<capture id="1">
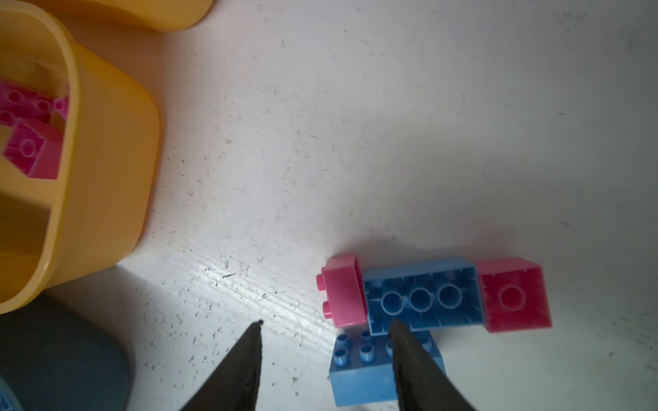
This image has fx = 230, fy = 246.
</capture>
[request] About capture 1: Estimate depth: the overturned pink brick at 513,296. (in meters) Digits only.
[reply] 0.13
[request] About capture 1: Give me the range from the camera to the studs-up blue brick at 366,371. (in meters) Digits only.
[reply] 0.13
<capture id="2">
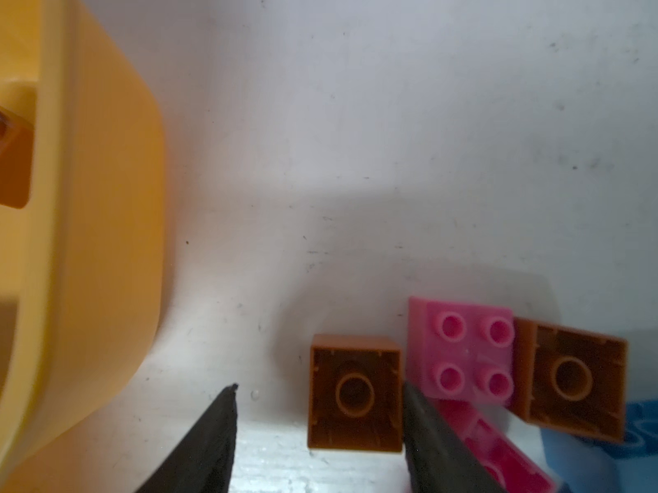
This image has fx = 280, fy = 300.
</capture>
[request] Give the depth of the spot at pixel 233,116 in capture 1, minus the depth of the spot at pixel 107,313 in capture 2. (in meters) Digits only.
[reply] 0.10
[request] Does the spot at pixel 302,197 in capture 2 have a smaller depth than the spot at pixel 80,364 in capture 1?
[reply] yes
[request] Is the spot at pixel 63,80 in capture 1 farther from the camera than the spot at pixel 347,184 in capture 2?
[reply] yes
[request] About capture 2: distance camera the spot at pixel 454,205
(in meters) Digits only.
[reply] 0.13
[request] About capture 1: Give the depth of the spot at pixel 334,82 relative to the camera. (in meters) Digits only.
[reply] 0.16
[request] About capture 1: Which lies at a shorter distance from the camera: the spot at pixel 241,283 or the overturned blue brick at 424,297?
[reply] overturned blue brick at 424,297
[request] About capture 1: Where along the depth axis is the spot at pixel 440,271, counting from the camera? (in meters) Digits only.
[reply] 0.13
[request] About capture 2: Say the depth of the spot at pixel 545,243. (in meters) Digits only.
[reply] 0.12
